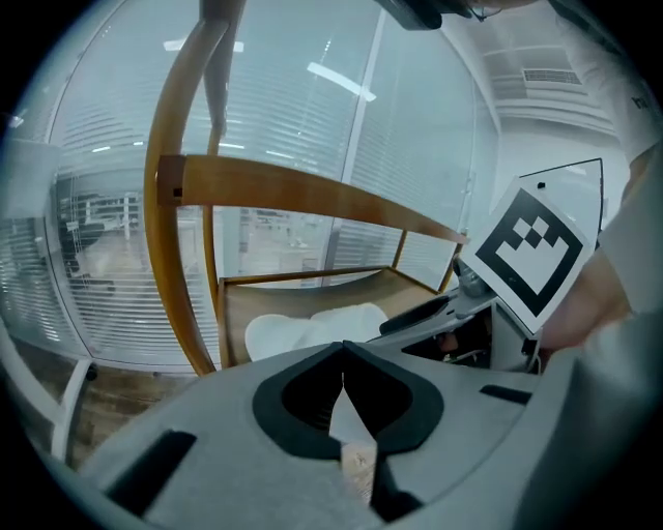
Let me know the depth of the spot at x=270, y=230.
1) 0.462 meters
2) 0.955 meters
1
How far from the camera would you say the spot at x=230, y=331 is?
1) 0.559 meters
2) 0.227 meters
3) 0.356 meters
2
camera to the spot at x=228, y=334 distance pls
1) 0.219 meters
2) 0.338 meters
1
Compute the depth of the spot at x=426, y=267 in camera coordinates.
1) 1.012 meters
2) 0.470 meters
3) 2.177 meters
1
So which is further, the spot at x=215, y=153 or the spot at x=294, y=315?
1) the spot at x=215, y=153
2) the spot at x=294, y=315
2
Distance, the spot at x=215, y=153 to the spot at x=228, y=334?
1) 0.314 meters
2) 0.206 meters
1
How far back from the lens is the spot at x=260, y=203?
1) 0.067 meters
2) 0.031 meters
1
